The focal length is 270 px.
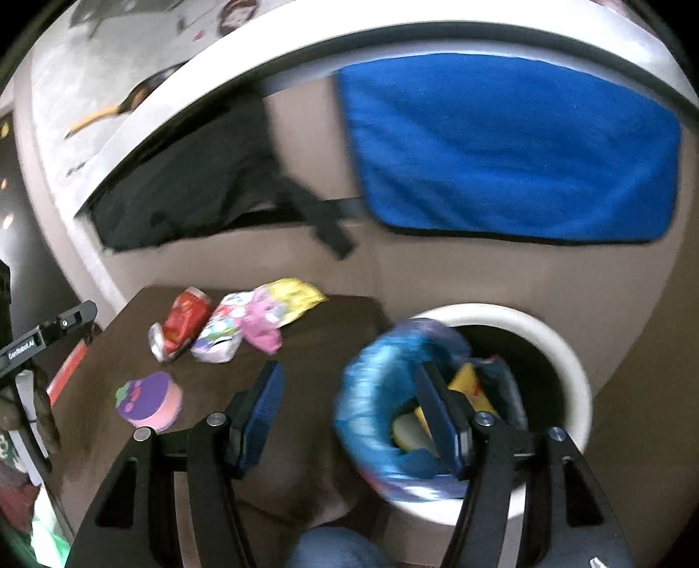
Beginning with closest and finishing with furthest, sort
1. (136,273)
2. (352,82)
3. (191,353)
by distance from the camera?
(352,82)
(191,353)
(136,273)

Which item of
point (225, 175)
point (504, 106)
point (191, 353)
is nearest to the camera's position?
point (504, 106)

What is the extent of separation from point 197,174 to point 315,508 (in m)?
0.382

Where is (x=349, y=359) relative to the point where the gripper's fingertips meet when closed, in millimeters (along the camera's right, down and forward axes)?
(-1, 28, 141)

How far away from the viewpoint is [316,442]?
20.6 centimetres

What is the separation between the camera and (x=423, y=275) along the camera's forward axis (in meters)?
0.289

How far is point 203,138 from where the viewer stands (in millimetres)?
247

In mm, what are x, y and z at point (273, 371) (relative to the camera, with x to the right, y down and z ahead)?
(-31, 30, 104)

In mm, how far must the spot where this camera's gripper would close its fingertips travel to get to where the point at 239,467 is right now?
76

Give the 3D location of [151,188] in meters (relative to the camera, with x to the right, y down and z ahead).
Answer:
(-0.309, -0.168, 0.313)

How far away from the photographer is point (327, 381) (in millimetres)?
255

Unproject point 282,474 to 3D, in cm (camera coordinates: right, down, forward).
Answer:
(-5.6, 14.9, 18.4)

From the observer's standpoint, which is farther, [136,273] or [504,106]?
[136,273]

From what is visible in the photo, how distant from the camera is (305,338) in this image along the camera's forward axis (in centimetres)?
30.4

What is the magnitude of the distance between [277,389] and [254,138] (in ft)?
0.808

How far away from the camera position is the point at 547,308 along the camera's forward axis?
255 mm

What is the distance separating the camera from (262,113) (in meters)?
0.211

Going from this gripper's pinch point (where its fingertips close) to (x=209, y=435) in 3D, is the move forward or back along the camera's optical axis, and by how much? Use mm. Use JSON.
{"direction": "back", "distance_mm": 65}

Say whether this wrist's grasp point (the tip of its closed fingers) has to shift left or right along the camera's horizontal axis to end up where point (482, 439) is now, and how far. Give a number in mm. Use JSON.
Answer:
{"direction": "right", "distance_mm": 39}

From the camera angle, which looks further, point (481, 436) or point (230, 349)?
point (230, 349)

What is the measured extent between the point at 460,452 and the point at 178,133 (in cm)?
41.2

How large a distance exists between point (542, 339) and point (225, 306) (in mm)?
386

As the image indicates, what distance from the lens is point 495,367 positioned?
0.285m

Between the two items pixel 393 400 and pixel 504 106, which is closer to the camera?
pixel 504 106

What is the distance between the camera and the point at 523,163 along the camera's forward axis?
165 mm

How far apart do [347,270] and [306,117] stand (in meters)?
0.180

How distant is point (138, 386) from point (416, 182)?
382mm
